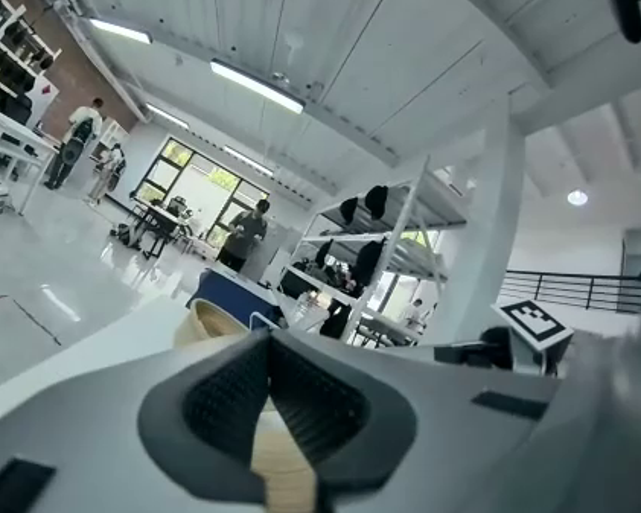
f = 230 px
Find the distance between the box at [220, 320] and the camera. I need it in centimetres. Leave out the unit.
Answer: 48
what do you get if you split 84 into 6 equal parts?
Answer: each part is 14.
how far away is the spot at [140, 125] from the camera in this shot
I need it in centimetres. Leave out the unit.
Answer: 340
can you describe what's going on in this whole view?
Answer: it's a bright, open indoor workspace with a shiny floor, white ceiling and long strip lights, seen at a tilt. a few people are standing around near desks and big windows, and there's a white shelving unit with dark items on it. up close, dark gripper fingers are over a pale wooden-looking object.
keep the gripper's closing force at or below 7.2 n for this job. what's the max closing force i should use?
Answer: 7.2 n
I need to know: is the spot at [375, 86] nearer the camera than the spot at [149, 271] is? Return a boolean.
Answer: True
Which has the larger distance to the camera, the spot at [124, 38] or the spot at [137, 57]?
Answer: spot at [137, 57]
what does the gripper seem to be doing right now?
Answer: it looks like it's gripping or reaching for a pale, wooden-looking object.
